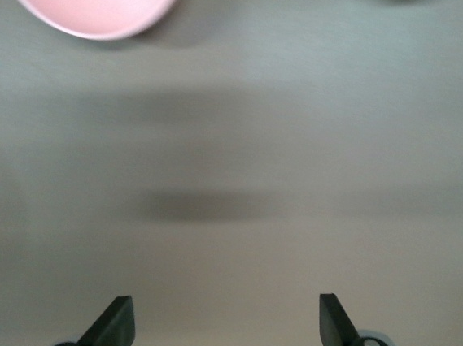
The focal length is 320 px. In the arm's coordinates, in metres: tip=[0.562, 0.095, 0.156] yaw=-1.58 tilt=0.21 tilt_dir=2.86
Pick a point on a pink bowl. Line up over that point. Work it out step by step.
Pink bowl: at (96, 7)
Going straight down, the gripper lands at: (245, 193)
Error right in the image ≈ -0.121 m
Error up in the image ≈ 0.168 m
Image right, in the arm's axes = (cos(yaw), sin(yaw)) = (cos(-1.58), sin(-1.58)) = (-0.009, -1.000)
Image up, in the arm's axes = (-sin(yaw), cos(yaw)) = (1.000, -0.009)
Move = error right × image right + error up × image up = -0.121 × (-0.009, -1.000) + 0.168 × (1.000, -0.009) = (0.169, 0.119) m
New position = tip + move = (0.562, 0.095) + (0.169, 0.119) = (0.731, 0.214) m
Distance to move = √(0.169² + 0.119²) = 0.207 m
Lined up to begin with (within 0.02 m)? 0.207 ≥ 0.02, so no
